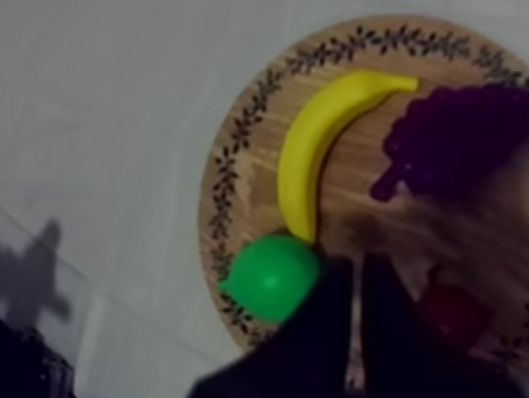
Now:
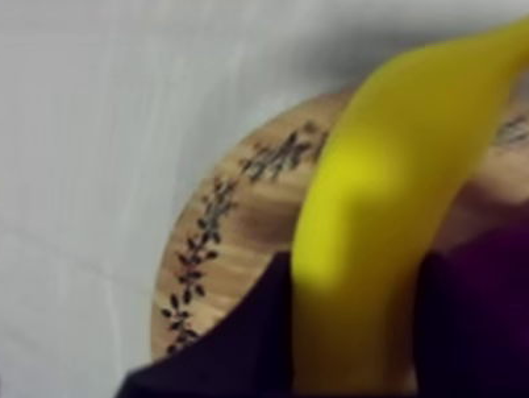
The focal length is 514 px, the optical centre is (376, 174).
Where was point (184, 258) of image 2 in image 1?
[239, 122]
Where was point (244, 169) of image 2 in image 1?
[289, 64]
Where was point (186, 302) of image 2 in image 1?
[234, 152]
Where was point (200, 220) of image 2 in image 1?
[254, 96]
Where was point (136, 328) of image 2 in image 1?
[191, 178]
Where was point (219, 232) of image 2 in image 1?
[266, 105]
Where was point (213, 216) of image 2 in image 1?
[264, 94]
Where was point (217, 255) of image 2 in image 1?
[262, 119]
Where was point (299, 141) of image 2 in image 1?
[327, 47]
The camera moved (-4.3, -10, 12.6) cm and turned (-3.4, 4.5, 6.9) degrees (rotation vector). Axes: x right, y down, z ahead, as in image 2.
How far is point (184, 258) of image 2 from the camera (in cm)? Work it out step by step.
Match in image 1: (239, 122)
Lens distortion: too large to triangulate
Depth by eye ≈ 27.5 cm
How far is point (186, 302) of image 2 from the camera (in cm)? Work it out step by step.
Match in image 1: (234, 152)
Lens distortion: too large to triangulate
Depth by eye ≈ 27.5 cm
